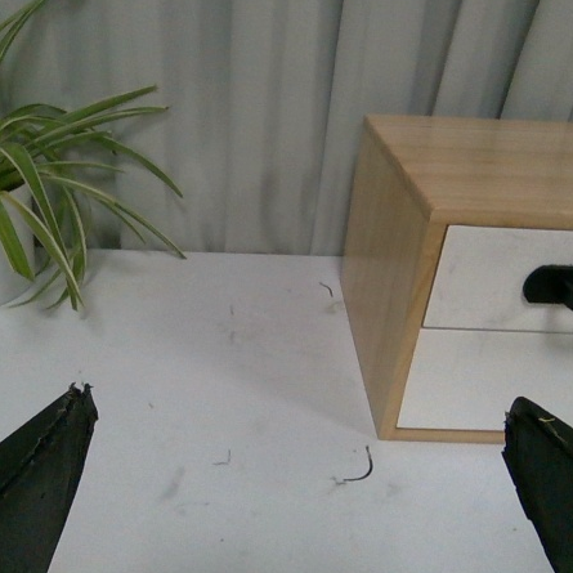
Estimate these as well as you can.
Is the drawer located at (484,278) left or right of the gripper, and by how much (centimeters)?

right: 15.3 centimeters

If we only count the gripper's forward direction, how far is the drawer located at (484,278) from the fingertips (centimeters)?

22.3 centimeters

